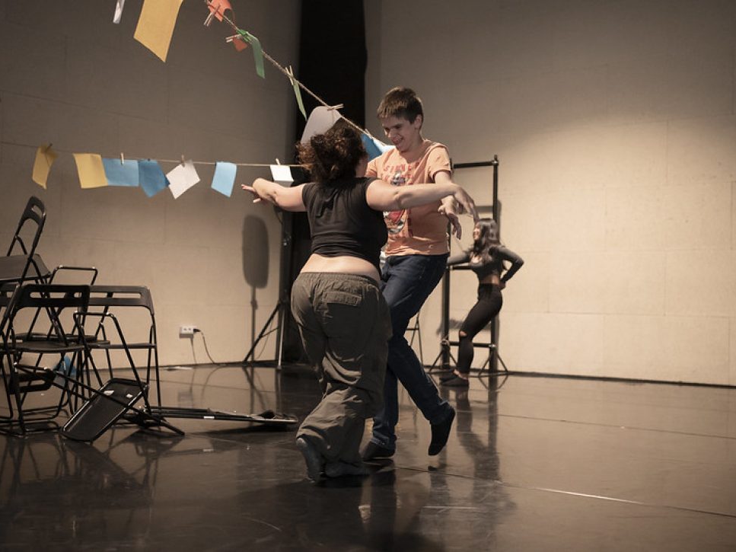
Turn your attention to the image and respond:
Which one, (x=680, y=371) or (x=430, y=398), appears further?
(x=680, y=371)

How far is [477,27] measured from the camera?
803 cm

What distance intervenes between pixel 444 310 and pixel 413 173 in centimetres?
485

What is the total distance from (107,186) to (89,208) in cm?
26

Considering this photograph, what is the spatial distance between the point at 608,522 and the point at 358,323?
96 centimetres

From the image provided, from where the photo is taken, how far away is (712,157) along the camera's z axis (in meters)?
6.77

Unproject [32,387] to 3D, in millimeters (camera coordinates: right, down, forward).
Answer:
(-1684, 558, 4128)

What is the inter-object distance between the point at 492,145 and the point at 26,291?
17.4ft

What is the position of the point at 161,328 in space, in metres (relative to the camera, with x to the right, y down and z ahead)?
(-1.83, 0.47, 7.32)

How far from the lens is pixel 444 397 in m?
5.38

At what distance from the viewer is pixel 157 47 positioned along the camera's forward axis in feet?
11.3

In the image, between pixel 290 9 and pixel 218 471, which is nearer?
pixel 218 471

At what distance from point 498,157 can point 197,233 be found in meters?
2.93

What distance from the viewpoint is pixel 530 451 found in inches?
136

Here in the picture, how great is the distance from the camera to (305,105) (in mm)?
8508

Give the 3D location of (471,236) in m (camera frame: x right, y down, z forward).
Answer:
(0.99, -0.38, 7.86)

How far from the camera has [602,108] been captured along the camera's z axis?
7.32 metres

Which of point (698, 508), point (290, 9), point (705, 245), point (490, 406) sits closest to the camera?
point (698, 508)

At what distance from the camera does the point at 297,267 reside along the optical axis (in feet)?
27.2

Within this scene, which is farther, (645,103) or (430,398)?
(645,103)

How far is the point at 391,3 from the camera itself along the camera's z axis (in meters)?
8.65

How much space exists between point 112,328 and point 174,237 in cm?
105

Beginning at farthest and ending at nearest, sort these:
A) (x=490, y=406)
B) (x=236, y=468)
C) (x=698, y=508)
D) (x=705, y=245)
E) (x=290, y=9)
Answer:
(x=290, y=9), (x=705, y=245), (x=490, y=406), (x=236, y=468), (x=698, y=508)
